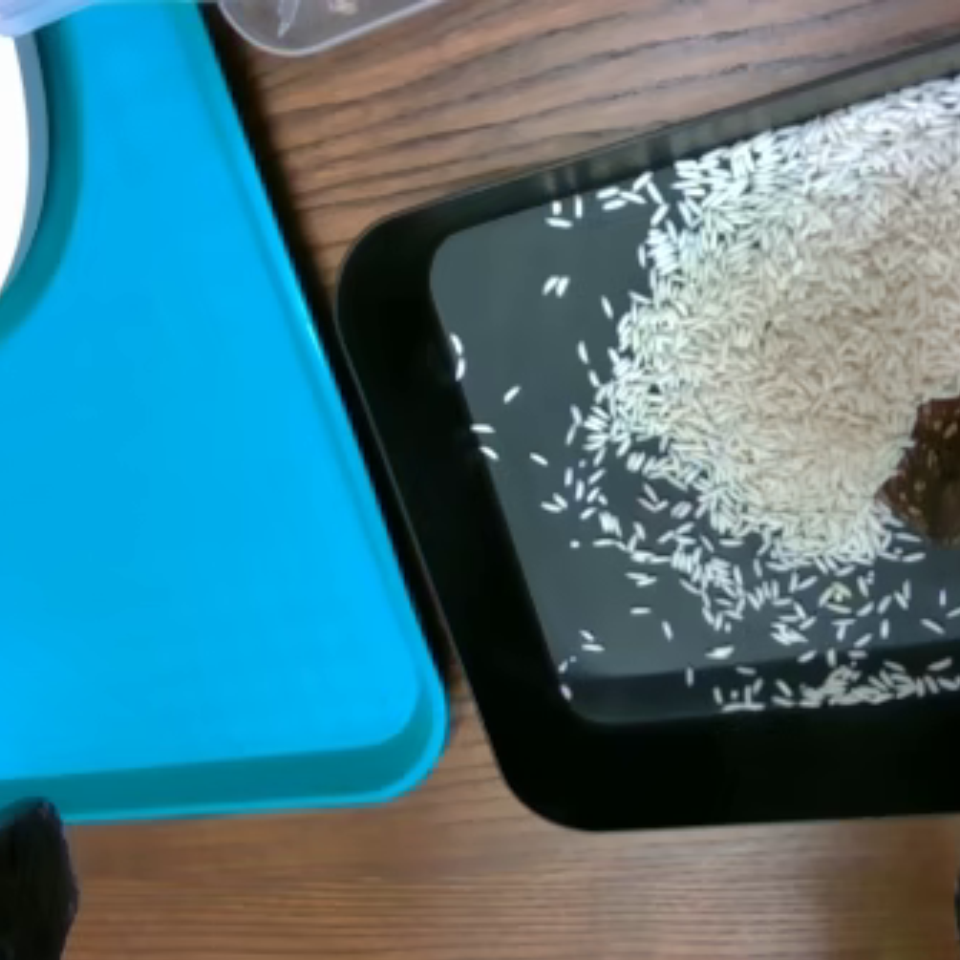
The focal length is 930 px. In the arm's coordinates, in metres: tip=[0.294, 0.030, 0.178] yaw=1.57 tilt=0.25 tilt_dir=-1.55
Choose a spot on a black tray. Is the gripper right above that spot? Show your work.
Black tray: at (623, 755)
Spot straight below the gripper: (678, 370)
Gap right in the picture ≈ -0.008 m
Gap up in the picture ≈ -0.128 m
Picture right, in the arm's axes = (cos(yaw), sin(yaw)) = (cos(1.57), sin(1.57)) = (0.001, 1.000)
Picture up, in the arm's axes = (-sin(yaw), cos(yaw)) = (-1.000, 0.001)
Move = gap right * picture right + gap up * picture up = -0.008 * (0.001, 1.000) + (-0.128) * (-1.000, 0.001) = (0.128, -0.008) m
New position = tip + move = (0.294, 0.030) + (0.128, -0.008) = (0.422, 0.022) m
Length of the move = sqrt(0.128^2 + (-0.008)^2) = 0.128 m
Lined up (within 0.02 m)? 0.128 >= 0.02, so no
